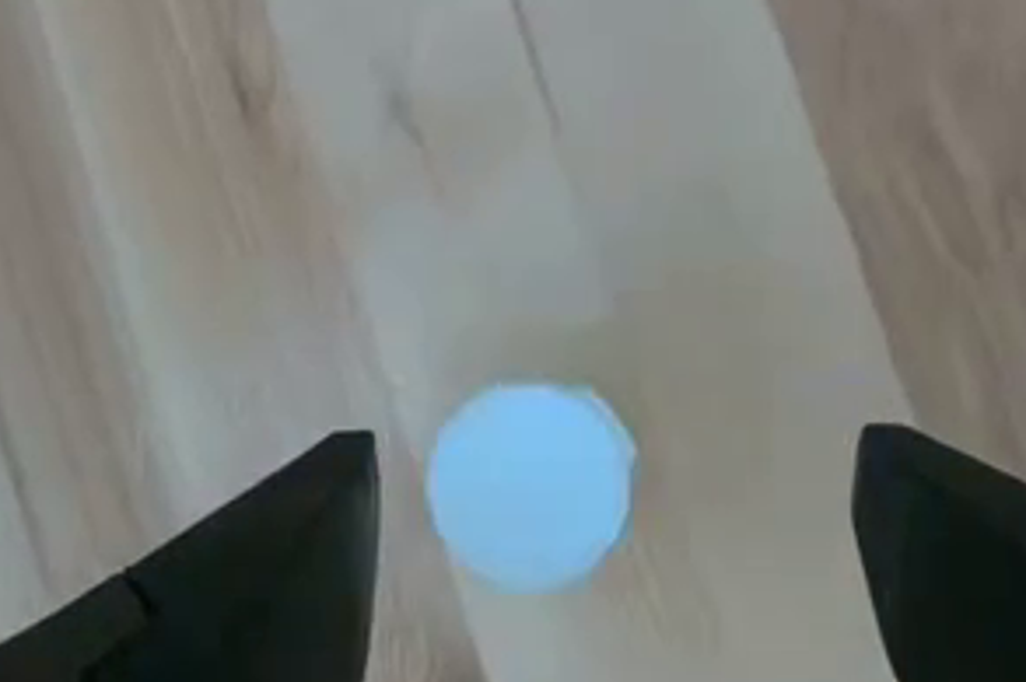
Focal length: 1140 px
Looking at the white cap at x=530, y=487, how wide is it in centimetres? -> around 2.6 centimetres
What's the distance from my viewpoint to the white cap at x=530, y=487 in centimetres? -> around 14.6 centimetres
